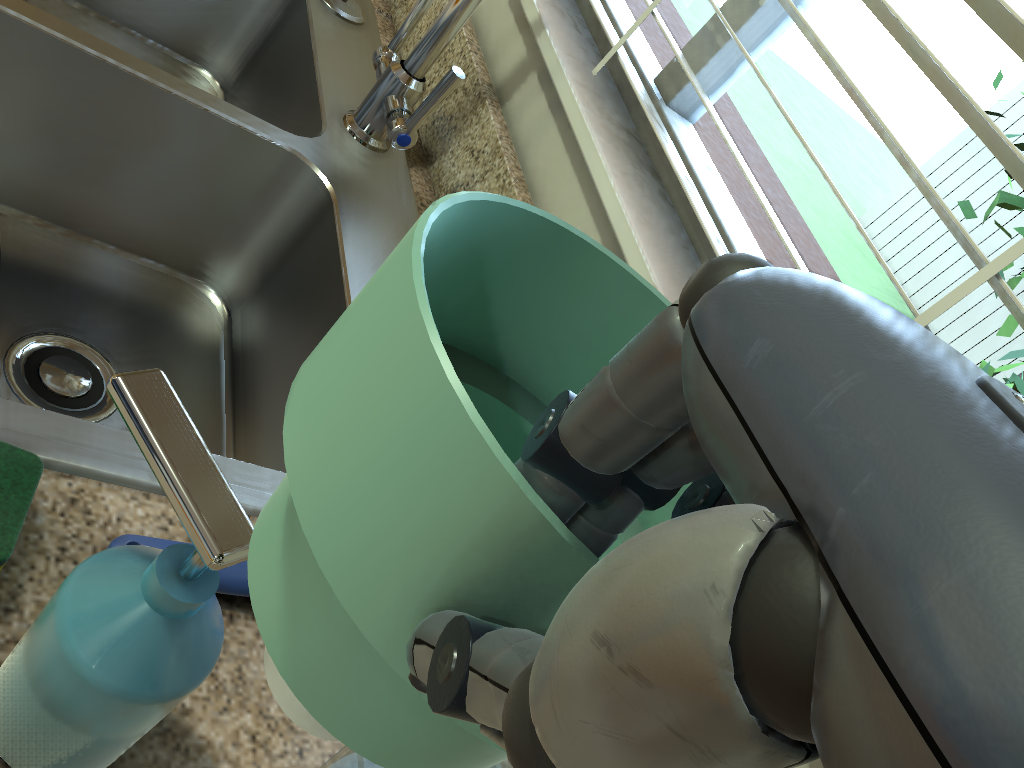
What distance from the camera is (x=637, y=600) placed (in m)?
0.104

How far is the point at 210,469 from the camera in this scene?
0.365 metres

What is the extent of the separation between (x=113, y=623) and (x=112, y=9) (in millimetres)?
949

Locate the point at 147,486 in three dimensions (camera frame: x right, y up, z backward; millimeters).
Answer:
(-203, -57, -537)

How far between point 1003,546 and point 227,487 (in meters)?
0.321

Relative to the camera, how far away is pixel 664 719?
0.102m

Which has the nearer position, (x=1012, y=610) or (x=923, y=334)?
(x=1012, y=610)

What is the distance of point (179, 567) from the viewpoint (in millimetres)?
370

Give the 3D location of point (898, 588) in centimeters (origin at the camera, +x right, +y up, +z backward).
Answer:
(3.3, -1.8, -8.3)

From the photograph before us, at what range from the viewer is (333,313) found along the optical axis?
0.782 m

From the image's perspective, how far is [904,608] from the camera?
8.2 cm

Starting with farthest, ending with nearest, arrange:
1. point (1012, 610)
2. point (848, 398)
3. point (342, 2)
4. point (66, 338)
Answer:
point (342, 2) > point (66, 338) > point (848, 398) > point (1012, 610)

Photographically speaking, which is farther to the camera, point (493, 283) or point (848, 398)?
point (493, 283)

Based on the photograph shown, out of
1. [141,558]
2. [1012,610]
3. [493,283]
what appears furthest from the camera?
[141,558]

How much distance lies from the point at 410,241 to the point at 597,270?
0.093 metres

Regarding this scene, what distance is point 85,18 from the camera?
3.548 ft

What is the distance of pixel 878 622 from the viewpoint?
3.27 inches

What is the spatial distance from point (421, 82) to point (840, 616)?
0.898 m

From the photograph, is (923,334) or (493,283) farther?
(493,283)

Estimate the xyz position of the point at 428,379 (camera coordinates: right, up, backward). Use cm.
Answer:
(-1.6, 0.1, -18.4)

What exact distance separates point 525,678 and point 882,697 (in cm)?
6.2

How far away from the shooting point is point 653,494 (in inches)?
7.38

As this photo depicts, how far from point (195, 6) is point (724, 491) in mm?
1118
